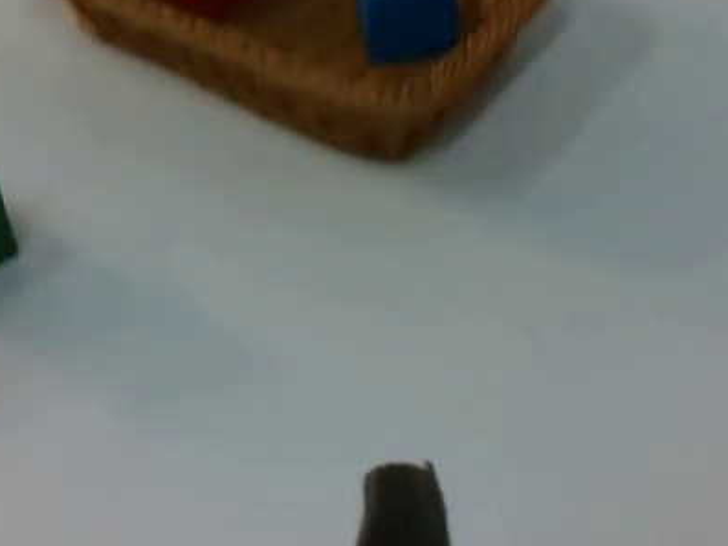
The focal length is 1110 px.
The actual distance between the spot at [560, 535] and the spot at [274, 83] is close to 26.8 cm.
Between the spot at [274, 83] and the spot at [560, 535], the more distant from the lens is the spot at [274, 83].
From the viewpoint of this photo, the spot at [63, 125] is 61.3 cm away.
The Euclidean distance from the spot at [63, 125] to the spot at [499, 165] measures 24.1 cm.
Going straight from the spot at [367, 132] to the spot at [76, 259] covers 16.1 cm.
The spot at [435, 259] lies at roughly 55.0 cm from the camera.
